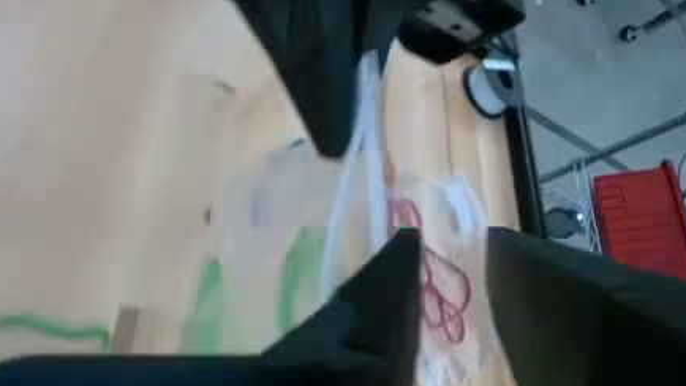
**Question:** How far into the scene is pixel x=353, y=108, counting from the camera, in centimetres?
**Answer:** around 16.2 cm

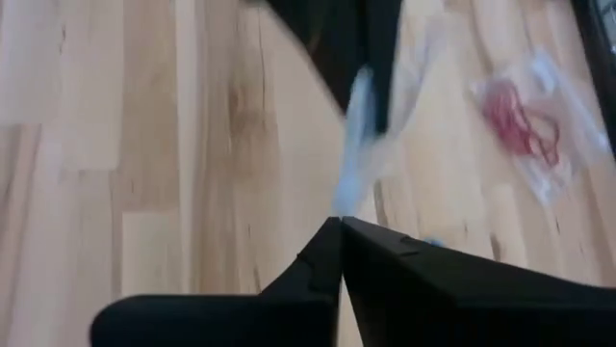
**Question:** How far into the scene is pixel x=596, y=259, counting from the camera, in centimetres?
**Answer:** around 36.8 cm

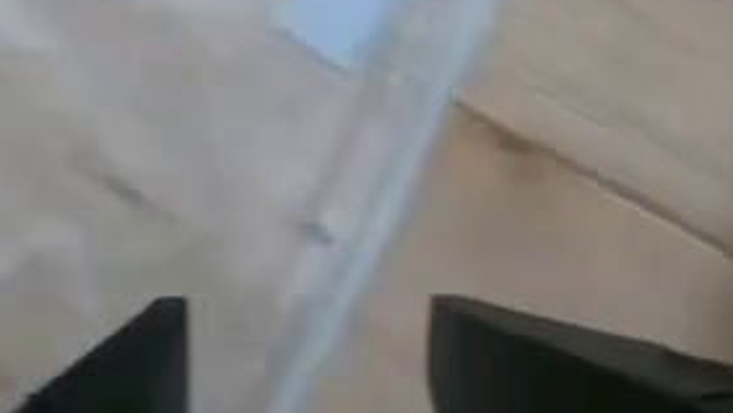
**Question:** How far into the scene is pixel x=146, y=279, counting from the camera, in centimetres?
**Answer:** around 15.6 cm

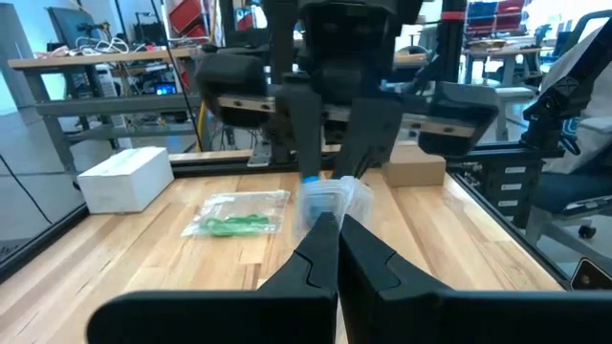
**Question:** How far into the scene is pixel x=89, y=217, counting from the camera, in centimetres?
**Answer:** around 58.7 cm

